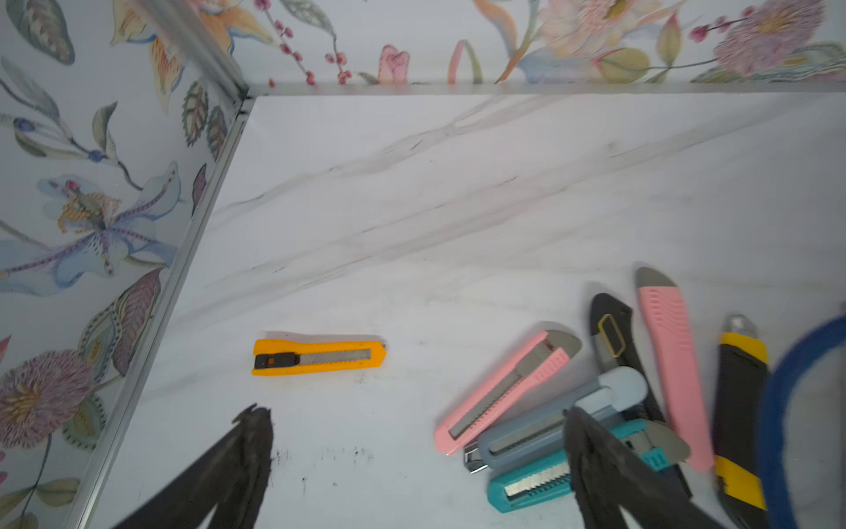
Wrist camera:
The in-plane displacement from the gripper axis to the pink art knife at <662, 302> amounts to 22.7cm to the right and 7.1cm down.
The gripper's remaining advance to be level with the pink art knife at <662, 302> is 16.6cm.
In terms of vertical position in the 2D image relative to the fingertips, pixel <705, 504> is further down.
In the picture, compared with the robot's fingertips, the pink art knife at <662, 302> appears higher.
